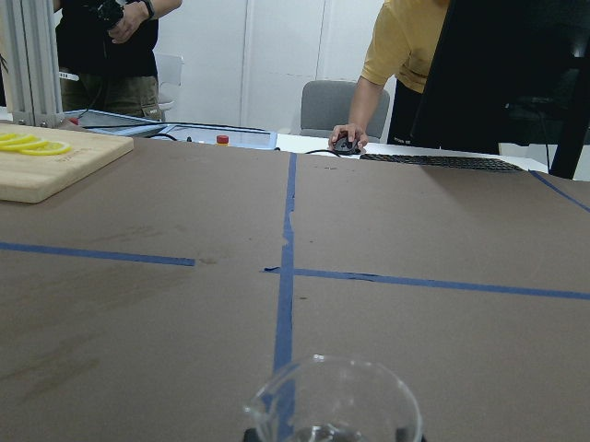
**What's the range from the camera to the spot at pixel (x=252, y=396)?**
About 21.1 centimetres.

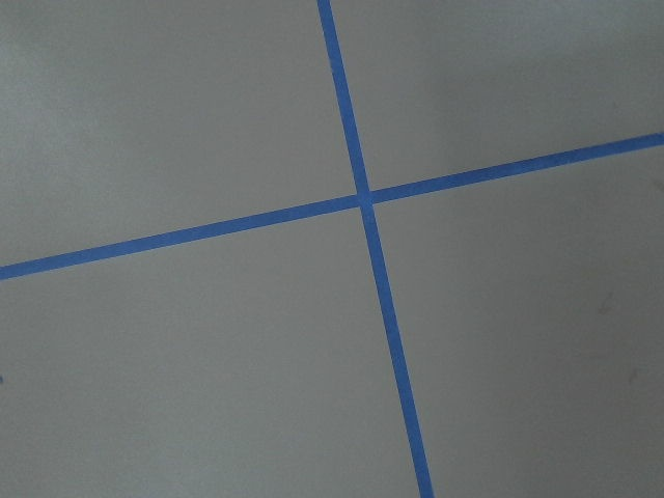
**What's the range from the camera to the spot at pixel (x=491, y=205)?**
About 37.3 centimetres.

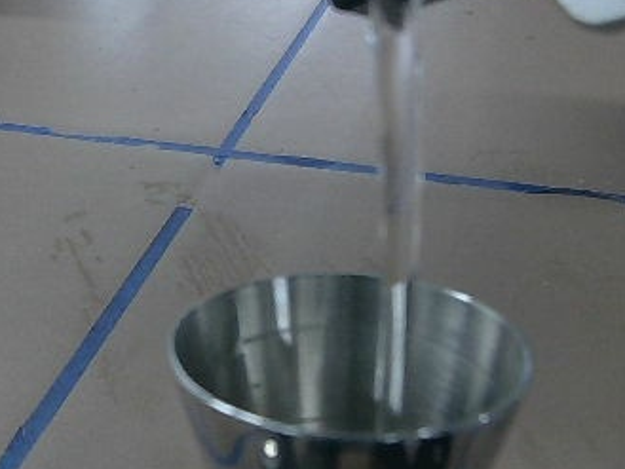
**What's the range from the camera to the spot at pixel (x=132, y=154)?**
About 58.8 centimetres.

